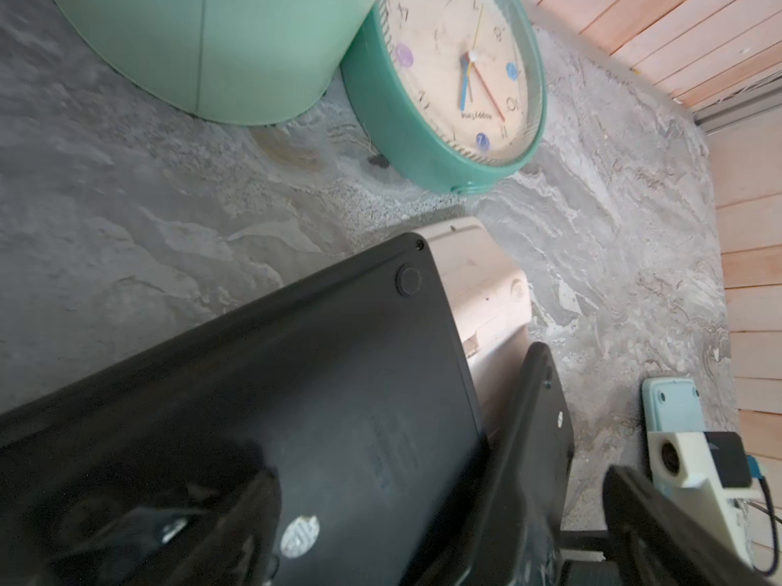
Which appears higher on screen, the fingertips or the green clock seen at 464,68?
the green clock seen at 464,68

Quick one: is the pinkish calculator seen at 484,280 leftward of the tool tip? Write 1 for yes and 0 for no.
0

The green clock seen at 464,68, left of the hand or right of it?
right

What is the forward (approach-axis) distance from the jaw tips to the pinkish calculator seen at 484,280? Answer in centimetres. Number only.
10.2

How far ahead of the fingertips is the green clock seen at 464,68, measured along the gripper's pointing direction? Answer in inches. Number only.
5.7

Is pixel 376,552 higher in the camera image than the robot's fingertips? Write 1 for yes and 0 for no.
0

